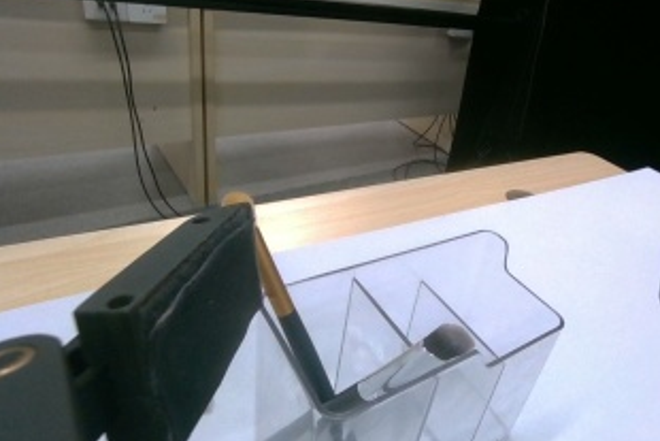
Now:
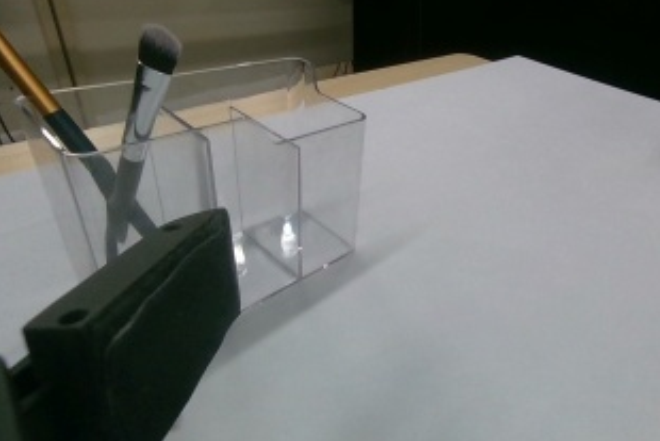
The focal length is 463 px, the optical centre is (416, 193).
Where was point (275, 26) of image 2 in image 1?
[387, 76]
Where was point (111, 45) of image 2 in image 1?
[242, 80]
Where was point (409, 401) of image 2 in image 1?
out of view
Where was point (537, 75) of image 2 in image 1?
out of view
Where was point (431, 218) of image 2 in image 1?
[585, 396]
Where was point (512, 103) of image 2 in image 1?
[652, 235]
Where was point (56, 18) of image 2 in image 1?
[203, 52]
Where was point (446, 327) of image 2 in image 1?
out of view
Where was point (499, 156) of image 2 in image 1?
[648, 313]
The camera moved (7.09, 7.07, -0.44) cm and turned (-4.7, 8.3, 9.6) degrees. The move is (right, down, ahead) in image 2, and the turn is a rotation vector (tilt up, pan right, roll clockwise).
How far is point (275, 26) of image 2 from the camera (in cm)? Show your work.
Same point in image 1: (387, 76)
Lens distortion: small
Without the rotation = (387, 76) rotated by (4.7, -8.3, -9.6) degrees = (294, 44)
Shift in x = 294 - 275 = 19 px
Pixels from centre = 294 - 416 = -122 px
Depth = (focal length · move right - pixels from centre · move ahead) / shift = (463 · 7.09 - (-122) · (-0.44)) / 19 = (3282.67 - 53.68) / 19 = 3228.99 / 19 = 169.9 cm
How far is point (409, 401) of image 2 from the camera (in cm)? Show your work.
Same point in image 1: out of view, so can't triangulate
Estimated depth ≈ 19.7 cm
